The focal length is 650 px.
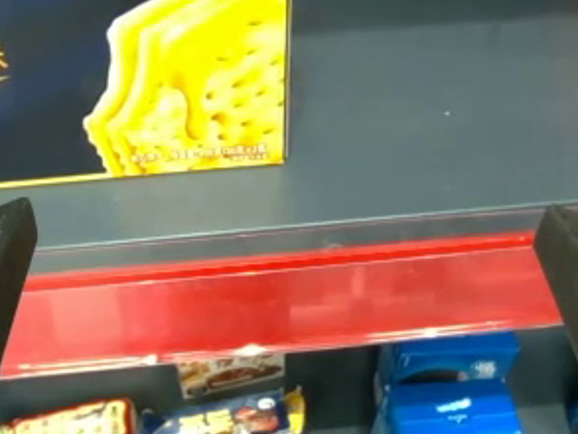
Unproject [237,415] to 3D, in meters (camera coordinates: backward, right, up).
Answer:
(-0.449, -0.037, -0.141)

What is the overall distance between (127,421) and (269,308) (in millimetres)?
327

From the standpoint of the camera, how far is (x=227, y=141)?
9.33 inches

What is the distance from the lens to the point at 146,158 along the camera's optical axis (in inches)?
9.35

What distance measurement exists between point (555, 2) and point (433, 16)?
2.52 inches

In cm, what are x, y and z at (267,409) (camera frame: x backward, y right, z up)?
(-45.0, -1.6, -13.7)

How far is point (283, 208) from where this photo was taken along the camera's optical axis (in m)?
0.24

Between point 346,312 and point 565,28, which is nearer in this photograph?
point 346,312

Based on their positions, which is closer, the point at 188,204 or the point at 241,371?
the point at 188,204

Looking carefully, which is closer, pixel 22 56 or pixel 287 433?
pixel 22 56

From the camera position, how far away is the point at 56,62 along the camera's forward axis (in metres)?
0.21

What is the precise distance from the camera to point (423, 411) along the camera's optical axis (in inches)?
19.06

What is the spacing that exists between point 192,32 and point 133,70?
0.02m

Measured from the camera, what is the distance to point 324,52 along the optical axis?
0.30 metres

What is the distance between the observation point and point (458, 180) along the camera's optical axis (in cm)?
25.4

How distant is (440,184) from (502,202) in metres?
0.02

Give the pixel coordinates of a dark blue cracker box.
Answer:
(58, 44)

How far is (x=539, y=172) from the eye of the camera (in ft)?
0.85
